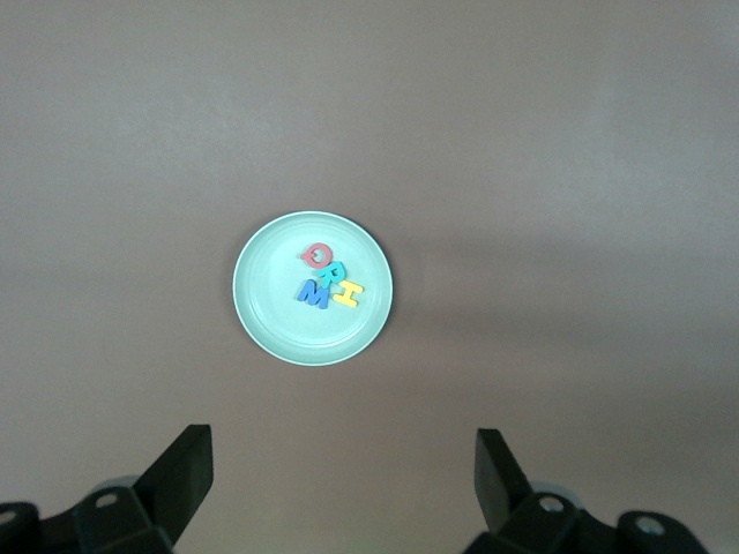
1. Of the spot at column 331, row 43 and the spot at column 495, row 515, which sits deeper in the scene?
The spot at column 331, row 43.
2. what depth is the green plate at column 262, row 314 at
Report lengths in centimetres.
Approx. 57.9 centimeters.
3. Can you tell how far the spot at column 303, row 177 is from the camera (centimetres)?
Approx. 55.6 centimeters.
